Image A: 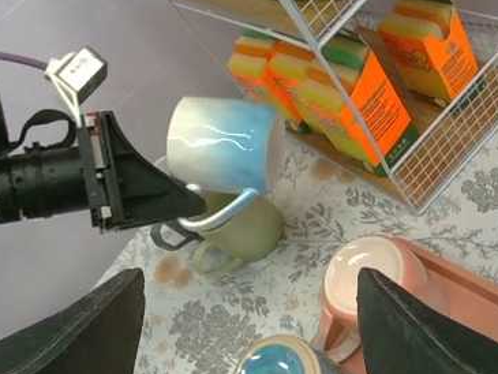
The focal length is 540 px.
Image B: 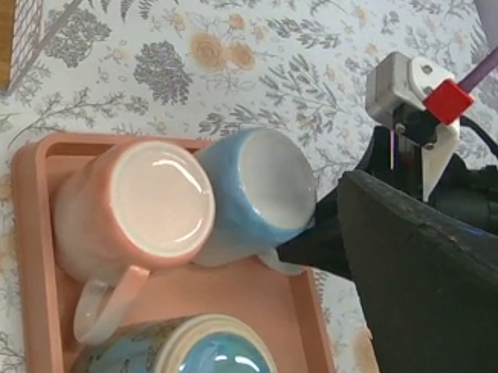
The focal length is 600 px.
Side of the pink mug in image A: right.
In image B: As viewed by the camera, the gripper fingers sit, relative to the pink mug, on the right.
